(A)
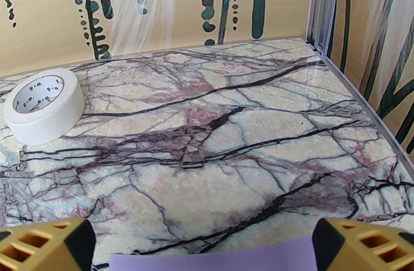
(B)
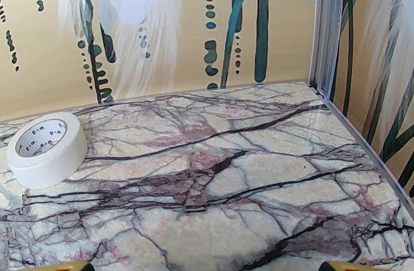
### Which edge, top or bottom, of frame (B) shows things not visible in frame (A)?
top

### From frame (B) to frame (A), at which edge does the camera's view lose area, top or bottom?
top

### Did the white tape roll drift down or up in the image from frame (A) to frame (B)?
down

